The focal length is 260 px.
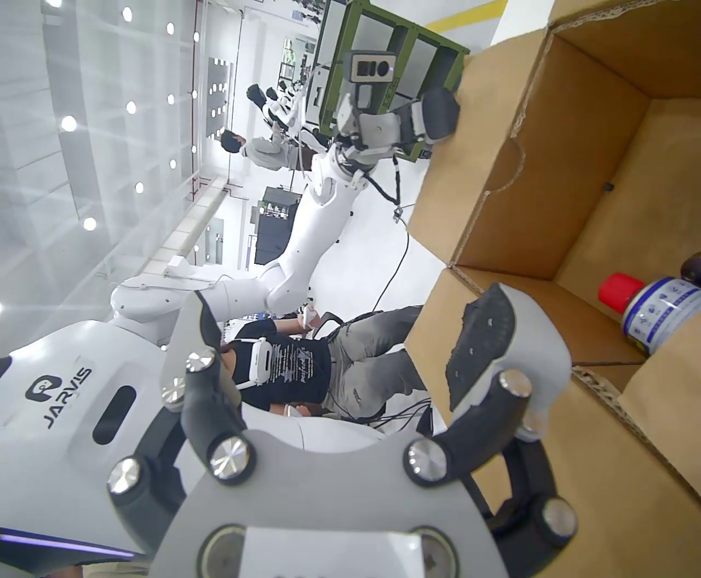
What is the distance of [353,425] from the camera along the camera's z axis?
1.718ft

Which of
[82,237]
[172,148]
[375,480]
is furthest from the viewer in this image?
[172,148]

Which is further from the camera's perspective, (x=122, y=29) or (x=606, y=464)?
(x=122, y=29)

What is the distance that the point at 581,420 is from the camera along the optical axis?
5.82 inches

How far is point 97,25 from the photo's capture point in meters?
2.907

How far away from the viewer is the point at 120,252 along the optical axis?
441.0 centimetres

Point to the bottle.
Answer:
(660, 316)

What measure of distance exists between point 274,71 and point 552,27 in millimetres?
6449

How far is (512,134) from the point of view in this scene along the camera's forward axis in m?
0.233

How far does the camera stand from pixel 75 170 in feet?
10.755

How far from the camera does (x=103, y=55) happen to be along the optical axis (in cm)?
315.0

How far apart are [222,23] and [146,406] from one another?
700.4 centimetres

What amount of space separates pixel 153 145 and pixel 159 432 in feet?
20.006

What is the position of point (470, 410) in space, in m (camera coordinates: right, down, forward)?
(0.034, 0.034, 0.068)

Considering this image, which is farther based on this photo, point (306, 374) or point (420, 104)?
point (306, 374)

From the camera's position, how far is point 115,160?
3863mm

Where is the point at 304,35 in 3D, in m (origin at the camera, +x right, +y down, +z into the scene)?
(-0.723, -4.605, 4.605)

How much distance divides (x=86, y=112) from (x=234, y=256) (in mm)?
3379
